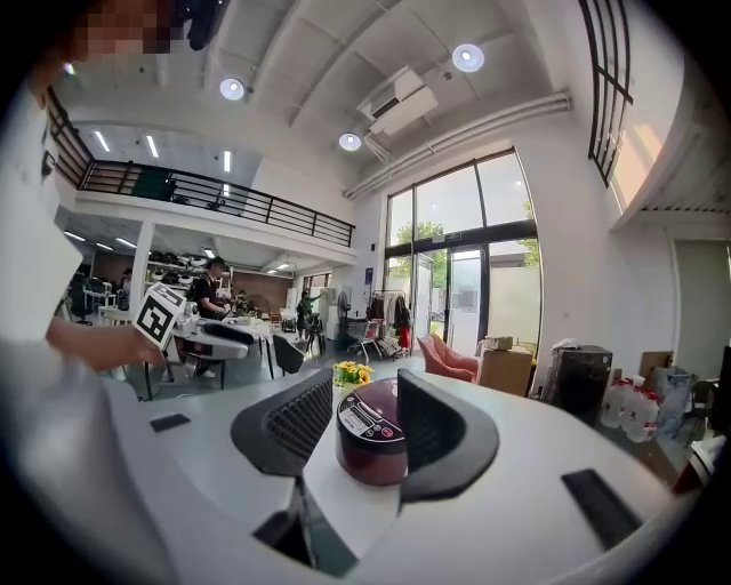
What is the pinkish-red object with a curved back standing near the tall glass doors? An armchair
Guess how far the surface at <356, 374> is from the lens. 0.79m.
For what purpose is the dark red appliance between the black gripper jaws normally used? Cooking rice
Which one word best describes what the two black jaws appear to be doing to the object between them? Grasping
